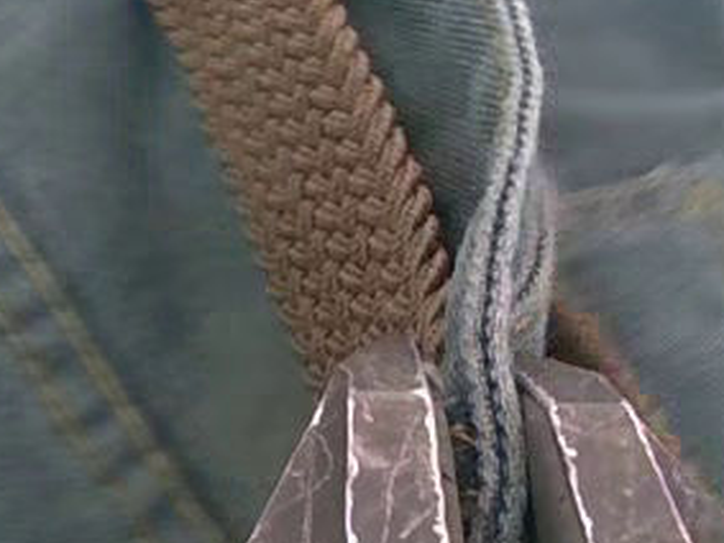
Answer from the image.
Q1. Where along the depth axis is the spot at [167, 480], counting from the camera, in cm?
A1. 13.0 centimetres

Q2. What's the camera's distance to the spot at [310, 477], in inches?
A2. 2.8 inches

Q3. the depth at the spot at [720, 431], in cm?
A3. 15.5 centimetres

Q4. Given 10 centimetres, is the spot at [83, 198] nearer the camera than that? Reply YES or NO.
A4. NO

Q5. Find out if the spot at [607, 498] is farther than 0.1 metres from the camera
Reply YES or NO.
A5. NO

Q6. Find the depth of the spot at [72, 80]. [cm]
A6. 15.8 centimetres

